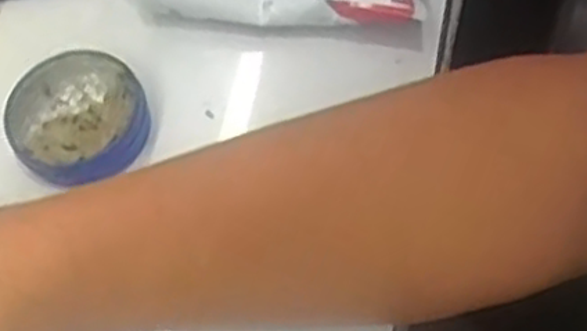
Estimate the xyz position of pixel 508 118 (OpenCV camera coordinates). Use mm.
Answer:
(82, -18, 336)

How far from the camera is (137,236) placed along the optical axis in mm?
276

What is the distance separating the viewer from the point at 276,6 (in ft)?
1.407

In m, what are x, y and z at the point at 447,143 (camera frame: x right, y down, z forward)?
(0.057, -0.008, 0.326)

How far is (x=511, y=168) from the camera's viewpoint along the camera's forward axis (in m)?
0.327

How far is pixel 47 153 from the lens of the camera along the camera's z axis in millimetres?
413

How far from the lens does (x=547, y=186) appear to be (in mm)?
327

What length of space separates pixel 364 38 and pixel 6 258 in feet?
0.731

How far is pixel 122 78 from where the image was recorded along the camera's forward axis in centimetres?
42.2

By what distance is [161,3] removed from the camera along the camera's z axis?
17.27 inches

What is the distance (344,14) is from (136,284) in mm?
192

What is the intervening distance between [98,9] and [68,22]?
0.68 inches

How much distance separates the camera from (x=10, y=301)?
10.14 inches

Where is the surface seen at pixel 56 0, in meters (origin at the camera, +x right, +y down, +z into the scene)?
(-0.124, -0.086, 0.471)

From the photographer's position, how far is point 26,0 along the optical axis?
0.471 metres
